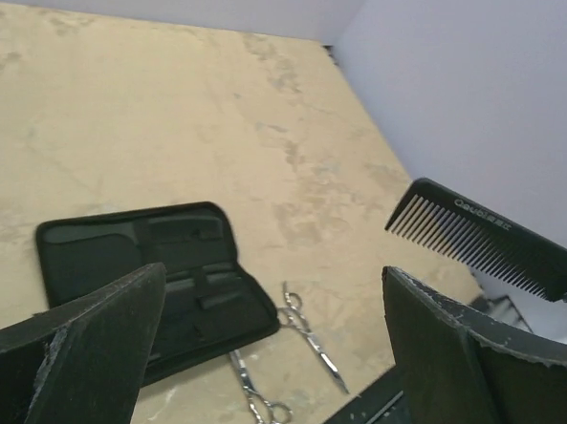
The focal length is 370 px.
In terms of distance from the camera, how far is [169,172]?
20.72 inches

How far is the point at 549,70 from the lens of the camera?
2.074 feet

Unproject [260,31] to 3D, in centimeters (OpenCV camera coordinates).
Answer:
(-5.0, -39.6, 81.4)

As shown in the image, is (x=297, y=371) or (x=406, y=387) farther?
(x=297, y=371)

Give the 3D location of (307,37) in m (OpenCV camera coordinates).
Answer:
(0.058, -0.424, 0.902)

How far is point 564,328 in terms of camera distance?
69.6 centimetres

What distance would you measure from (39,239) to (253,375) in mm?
280

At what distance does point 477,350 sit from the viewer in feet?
0.242

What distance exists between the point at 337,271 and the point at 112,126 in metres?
0.389

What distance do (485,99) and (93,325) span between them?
2.650ft

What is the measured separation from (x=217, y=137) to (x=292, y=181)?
0.469 feet

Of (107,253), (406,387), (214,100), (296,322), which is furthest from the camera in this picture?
(214,100)

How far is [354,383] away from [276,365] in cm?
11.9

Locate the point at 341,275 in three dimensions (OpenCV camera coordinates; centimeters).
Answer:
(9.2, 10.0, 58.4)

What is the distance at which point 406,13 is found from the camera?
80.8 centimetres

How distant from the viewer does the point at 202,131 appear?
0.593m

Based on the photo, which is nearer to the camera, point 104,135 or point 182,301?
point 182,301

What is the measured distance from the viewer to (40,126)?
468mm

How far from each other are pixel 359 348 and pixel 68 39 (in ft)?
2.050

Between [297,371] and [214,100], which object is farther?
[214,100]

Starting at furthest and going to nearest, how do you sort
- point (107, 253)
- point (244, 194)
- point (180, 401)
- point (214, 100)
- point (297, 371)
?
point (214, 100) > point (244, 194) > point (297, 371) > point (107, 253) > point (180, 401)

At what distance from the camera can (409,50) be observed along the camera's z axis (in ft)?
2.685

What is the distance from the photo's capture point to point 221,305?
0.439 metres
